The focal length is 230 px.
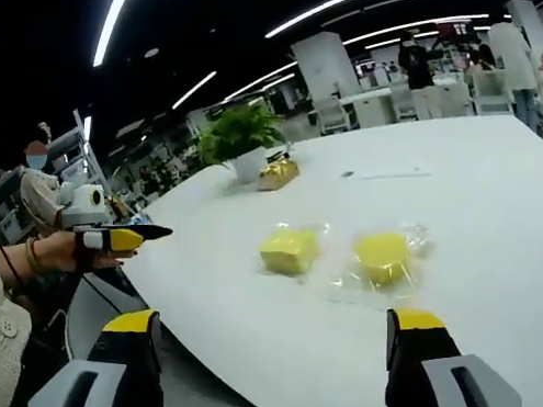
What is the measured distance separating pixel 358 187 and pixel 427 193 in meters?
0.19

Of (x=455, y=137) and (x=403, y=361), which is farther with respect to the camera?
(x=455, y=137)

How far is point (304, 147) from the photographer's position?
4.069ft

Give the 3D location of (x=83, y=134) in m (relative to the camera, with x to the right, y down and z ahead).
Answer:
(-1.905, -0.728, 1.708)

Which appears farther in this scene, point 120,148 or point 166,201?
point 120,148

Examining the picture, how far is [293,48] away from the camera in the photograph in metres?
5.04

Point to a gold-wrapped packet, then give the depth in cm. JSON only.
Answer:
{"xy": [279, 176], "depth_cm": 78.5}

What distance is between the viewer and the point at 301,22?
13.279ft

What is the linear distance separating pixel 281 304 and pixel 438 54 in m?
6.71

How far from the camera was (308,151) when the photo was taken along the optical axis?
3.618 ft

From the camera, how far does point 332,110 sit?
3.29 m

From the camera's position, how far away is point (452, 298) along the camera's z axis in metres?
0.20

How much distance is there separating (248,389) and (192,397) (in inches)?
3.34

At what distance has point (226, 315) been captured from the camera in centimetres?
34.8

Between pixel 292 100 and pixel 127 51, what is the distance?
4.29 m

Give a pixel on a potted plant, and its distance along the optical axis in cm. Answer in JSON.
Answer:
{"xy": [239, 139], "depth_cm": 88.7}

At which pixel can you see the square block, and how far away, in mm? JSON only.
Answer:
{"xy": [289, 249], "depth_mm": 378}

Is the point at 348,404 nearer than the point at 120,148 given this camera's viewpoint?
Yes

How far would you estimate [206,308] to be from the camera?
1.250 ft

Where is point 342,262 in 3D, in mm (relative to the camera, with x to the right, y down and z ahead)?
(116, 95, 354)

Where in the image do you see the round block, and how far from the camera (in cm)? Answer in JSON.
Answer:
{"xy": [383, 257], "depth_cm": 27.7}
